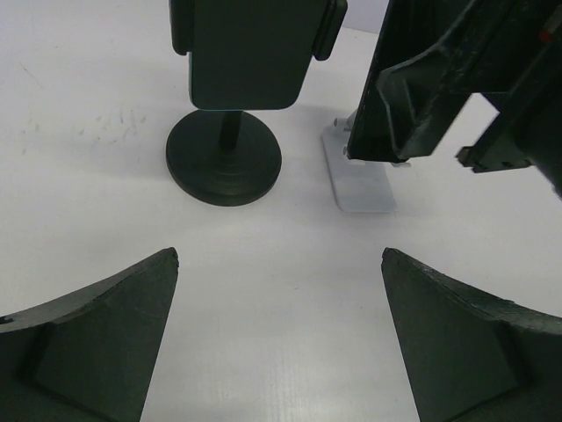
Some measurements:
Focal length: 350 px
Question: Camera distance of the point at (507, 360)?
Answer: about 0.066 metres

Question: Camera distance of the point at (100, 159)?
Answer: about 0.309 metres

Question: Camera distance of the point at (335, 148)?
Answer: about 0.388 metres

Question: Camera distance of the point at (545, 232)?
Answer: about 0.414 metres

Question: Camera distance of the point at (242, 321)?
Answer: about 0.274 metres

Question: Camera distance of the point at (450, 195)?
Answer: about 0.401 metres

